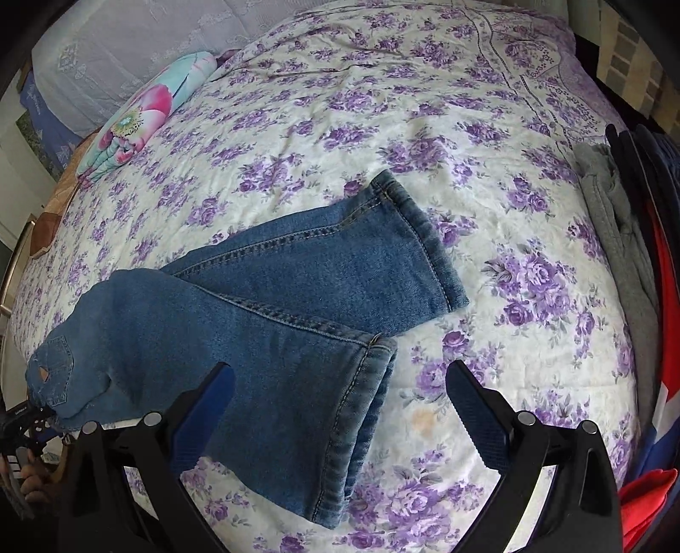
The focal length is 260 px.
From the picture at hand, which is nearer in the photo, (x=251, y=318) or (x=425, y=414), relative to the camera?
(x=425, y=414)

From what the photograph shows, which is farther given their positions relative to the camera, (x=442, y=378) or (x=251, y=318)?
(x=251, y=318)

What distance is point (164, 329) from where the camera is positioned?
173 millimetres

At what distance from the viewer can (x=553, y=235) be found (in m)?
0.154

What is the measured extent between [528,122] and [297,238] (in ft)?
1.057

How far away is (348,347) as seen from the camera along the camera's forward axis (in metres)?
0.136

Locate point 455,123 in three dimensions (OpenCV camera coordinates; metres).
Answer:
(0.125, -0.182, 0.226)

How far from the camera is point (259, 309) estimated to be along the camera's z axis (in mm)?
170

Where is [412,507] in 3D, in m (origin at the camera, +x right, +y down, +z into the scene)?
(0.039, 0.121, 0.104)

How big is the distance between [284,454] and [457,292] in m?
0.138

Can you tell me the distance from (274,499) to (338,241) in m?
0.176

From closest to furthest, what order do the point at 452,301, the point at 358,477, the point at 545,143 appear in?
the point at 358,477, the point at 452,301, the point at 545,143

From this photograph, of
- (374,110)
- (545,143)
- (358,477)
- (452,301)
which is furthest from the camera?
(374,110)

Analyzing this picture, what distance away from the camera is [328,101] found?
30.3 cm

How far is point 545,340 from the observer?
12.7 centimetres

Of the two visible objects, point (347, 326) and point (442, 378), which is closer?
point (442, 378)

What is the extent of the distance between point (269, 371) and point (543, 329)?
17.6 centimetres

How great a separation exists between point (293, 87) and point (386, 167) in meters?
0.325

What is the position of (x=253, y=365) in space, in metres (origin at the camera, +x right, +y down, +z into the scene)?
(-0.056, 0.048, 0.154)

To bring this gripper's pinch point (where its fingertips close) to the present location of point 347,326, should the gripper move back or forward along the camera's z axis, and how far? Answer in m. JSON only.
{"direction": "forward", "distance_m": 0.027}

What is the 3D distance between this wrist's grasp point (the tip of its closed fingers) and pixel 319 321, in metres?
0.035

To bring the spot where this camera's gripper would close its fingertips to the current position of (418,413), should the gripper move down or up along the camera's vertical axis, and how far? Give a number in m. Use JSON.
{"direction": "down", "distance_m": 0.032}

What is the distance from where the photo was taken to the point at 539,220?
0.530 ft

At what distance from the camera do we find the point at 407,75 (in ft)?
1.064

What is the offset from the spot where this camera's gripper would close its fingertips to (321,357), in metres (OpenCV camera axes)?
(-0.012, 0.001, 0.010)

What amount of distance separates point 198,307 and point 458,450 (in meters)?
0.200

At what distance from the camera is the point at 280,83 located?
40.3cm
